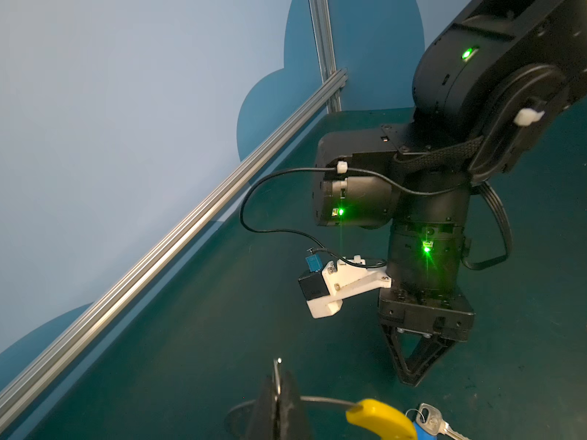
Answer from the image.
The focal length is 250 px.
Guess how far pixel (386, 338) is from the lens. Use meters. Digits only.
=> 0.235
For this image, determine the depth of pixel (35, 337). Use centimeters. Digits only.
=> 34.2
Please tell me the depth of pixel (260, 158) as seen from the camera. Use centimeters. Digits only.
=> 61.0
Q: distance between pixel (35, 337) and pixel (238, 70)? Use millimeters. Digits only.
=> 591
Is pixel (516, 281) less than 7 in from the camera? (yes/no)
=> No
